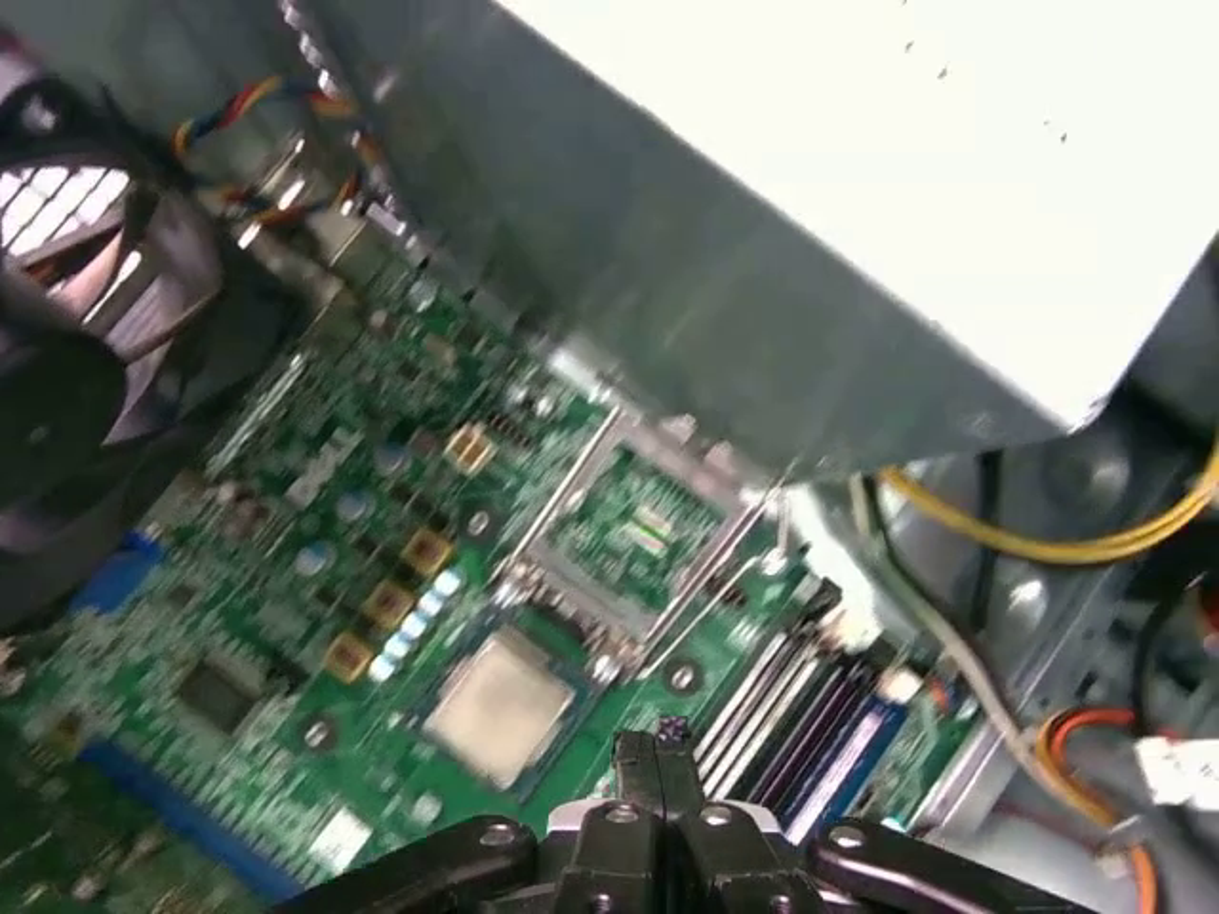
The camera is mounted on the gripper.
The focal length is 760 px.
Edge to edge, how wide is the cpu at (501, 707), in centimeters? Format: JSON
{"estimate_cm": 3.2}
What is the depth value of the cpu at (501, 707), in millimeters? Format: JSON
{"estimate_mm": 214}
